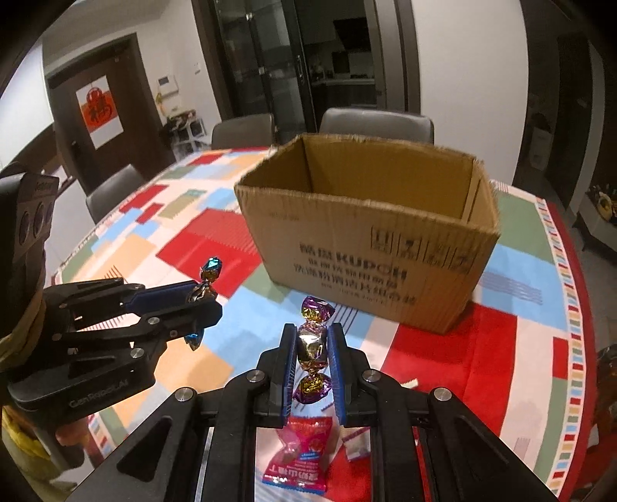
Please report the distance between the lens and point (220, 343). Roughly is fine. Write numbers in words. -> two hundred seventy-one millimetres
Compute the depth of point (210, 238) in camera coordinates. Roughly is fine. Write numbers in words. -> four hundred twenty-eight millimetres
Figure out whether point (358, 294) or point (381, 384) is nearer the camera. -> point (381, 384)
